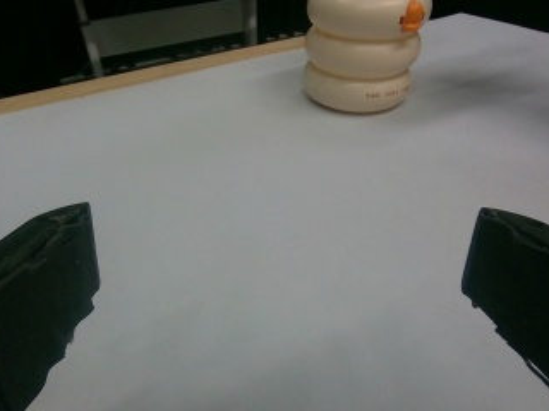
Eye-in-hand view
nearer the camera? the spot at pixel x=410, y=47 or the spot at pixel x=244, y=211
The spot at pixel x=244, y=211

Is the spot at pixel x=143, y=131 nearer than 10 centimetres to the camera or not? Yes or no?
No

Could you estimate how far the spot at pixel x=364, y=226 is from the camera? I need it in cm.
Approximately 23.9 centimetres

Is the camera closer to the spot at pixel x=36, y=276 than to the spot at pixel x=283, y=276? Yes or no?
Yes

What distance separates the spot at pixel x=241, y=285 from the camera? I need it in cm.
Approximately 20.1 centimetres

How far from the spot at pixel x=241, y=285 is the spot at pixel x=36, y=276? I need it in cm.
Approximately 14.5 centimetres

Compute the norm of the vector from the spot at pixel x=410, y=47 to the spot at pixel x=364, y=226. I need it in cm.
Approximately 17.9 centimetres

